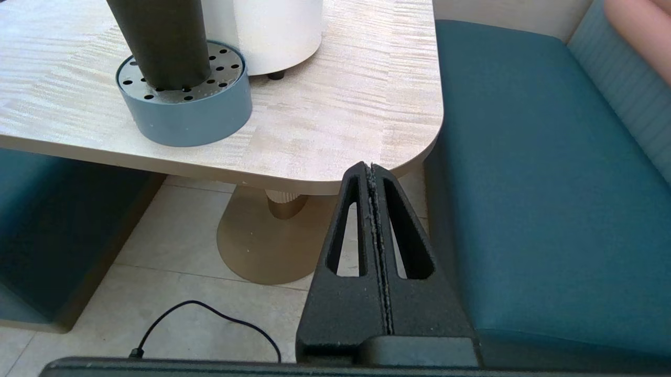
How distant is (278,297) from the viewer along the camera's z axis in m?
0.970

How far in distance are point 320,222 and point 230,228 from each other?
297 millimetres

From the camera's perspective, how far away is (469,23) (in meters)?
1.229

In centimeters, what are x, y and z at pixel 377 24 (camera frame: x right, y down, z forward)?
(6.1, -24.8, 50.6)

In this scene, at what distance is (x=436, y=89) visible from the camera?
1.248ft

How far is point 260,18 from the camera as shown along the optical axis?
0.352m

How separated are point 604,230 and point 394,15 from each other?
0.576 metres

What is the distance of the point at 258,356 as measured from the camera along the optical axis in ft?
2.873

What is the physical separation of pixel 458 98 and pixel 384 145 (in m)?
0.705

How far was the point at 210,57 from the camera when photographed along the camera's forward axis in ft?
1.165

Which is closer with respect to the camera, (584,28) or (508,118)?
(508,118)

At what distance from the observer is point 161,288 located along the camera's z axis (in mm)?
976

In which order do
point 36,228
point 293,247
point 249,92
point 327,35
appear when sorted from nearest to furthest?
1. point 249,92
2. point 327,35
3. point 36,228
4. point 293,247

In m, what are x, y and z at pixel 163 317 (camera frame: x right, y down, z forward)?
(-0.473, 0.351, 0.921)

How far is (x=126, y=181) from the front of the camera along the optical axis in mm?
988

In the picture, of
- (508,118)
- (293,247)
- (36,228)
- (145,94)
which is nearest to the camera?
(145,94)

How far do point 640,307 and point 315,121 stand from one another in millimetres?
635

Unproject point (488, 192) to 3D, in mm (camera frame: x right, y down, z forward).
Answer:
(320, 6, 713)

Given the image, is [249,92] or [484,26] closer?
[249,92]

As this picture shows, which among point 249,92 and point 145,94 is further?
point 249,92

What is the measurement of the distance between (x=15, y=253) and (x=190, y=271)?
0.412 meters

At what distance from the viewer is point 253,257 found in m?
1.049

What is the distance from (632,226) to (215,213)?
3.652 ft
